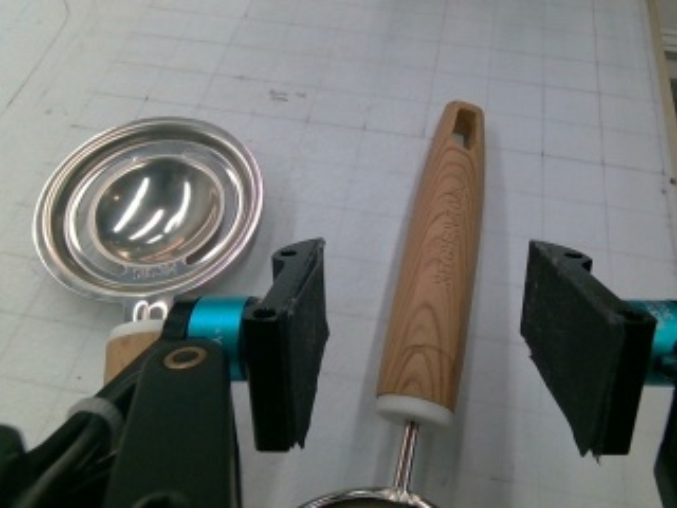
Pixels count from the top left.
wooden handle (x, y):
(436,261)
measured depth of pixel (202,206) (centimeters):
16.2
